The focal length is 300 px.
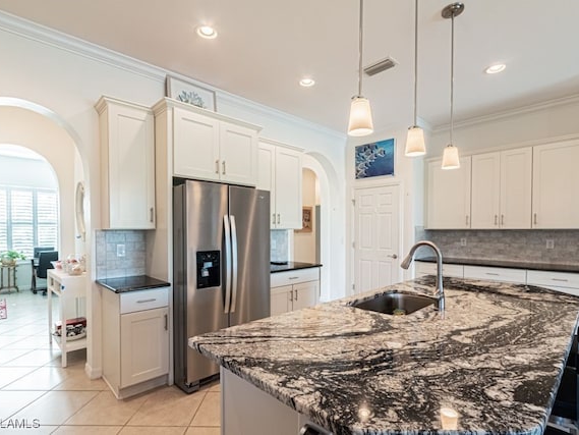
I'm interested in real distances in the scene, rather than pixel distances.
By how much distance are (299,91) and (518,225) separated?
3148mm

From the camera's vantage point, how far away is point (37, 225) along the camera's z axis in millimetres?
6713

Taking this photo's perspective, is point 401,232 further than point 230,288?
Yes

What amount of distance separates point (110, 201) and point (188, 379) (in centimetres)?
164

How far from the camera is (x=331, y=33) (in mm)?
2378

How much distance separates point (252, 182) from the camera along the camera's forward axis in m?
3.26

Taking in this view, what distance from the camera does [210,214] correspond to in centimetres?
263

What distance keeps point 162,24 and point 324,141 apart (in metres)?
2.97

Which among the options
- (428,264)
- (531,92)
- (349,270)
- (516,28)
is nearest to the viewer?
(516,28)

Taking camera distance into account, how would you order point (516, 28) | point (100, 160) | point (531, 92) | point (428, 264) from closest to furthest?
point (516, 28), point (100, 160), point (531, 92), point (428, 264)

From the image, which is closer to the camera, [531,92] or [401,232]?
[531,92]

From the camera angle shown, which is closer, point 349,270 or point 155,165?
point 155,165

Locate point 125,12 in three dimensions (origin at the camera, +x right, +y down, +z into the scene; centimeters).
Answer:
(-118, -148, 218)

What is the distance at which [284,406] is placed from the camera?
3.36 feet

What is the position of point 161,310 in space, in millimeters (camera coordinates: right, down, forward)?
(-1090, 789, 2558)

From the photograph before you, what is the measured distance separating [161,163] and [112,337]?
153 centimetres

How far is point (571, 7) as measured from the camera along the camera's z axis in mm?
2044

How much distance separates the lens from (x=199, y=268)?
2577 millimetres

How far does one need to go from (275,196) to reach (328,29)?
195 centimetres

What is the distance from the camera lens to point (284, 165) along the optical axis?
12.8ft

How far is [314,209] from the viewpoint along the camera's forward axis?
6.84 metres

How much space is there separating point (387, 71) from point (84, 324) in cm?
405

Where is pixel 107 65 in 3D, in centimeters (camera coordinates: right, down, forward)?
(-166, -138, 275)
